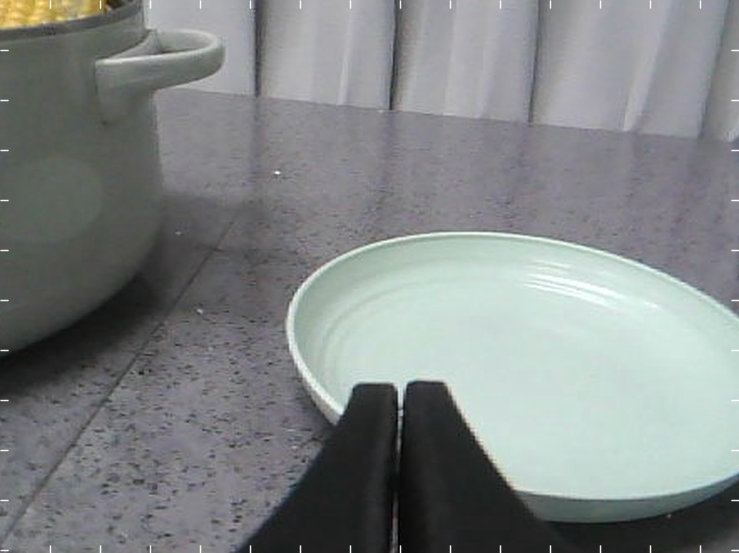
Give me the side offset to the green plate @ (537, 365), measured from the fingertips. 0.061 m right
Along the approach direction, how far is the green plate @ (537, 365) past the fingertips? ~0.211 m
